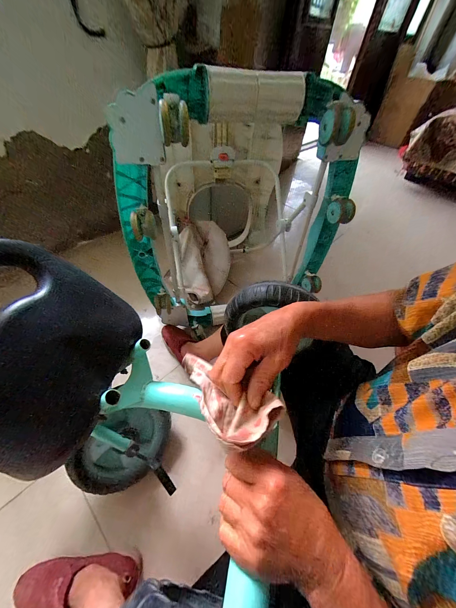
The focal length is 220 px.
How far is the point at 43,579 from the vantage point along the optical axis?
436 mm

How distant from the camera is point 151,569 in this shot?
1.560ft

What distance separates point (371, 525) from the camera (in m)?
0.211

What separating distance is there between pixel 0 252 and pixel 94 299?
0.343 feet

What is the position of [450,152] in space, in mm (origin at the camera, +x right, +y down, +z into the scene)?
(1592, -1083, 1582)

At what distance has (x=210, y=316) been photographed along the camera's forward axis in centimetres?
82.2

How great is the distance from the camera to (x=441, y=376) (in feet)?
0.663

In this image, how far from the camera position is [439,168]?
1.635 metres

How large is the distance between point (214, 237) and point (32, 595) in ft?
3.351

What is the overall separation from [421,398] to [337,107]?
1.603ft

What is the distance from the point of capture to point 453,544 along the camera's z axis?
14.3 centimetres

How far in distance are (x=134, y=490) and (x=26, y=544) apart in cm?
23.2

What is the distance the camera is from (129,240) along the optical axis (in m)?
0.565

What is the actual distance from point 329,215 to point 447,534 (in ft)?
1.967

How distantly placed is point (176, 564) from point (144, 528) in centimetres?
10.2

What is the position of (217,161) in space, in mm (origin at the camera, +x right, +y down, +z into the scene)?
(-36, -462, 717)

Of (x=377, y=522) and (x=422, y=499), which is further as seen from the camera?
(x=377, y=522)

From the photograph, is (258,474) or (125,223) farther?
(125,223)

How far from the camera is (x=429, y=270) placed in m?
2.001

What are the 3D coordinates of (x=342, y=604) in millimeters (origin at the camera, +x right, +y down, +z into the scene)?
(92, 240, 176)

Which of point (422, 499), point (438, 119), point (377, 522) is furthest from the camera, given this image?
point (438, 119)

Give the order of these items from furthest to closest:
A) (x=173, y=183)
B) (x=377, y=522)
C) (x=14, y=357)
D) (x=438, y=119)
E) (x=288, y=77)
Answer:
(x=438, y=119), (x=173, y=183), (x=288, y=77), (x=14, y=357), (x=377, y=522)
